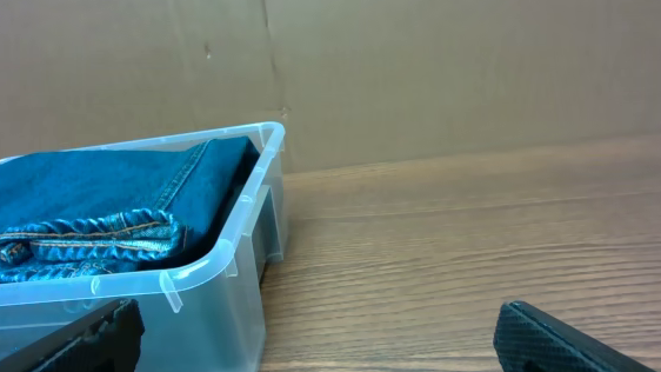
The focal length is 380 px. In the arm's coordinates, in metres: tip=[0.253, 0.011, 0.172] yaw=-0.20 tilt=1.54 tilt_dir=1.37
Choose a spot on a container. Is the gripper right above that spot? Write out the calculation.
Container: pixel (221, 289)
Going straight down, the gripper lands: below the picture
Offset right in the picture ≈ -0.070 m
Offset up in the picture ≈ 0.105 m
Picture right, in the arm's axes = (cos(yaw), sin(yaw)) = (cos(-0.20), sin(-0.20)) = (0.980, -0.199)
Picture up, in the arm's axes = (-sin(yaw), cos(yaw)) = (0.199, 0.980)
Move = offset right × picture right + offset up × picture up = -0.070 × (0.980, -0.199) + 0.105 × (0.199, 0.980) = (-0.048, 0.117) m
Goal = tip + move = (0.253, 0.011) + (-0.048, 0.117) = (0.205, 0.128) m
Length of the move = √((-0.048)² + 0.117²) = 0.126 m
Lined up (within 0.02 m)? 0.126 ≥ 0.02, so no
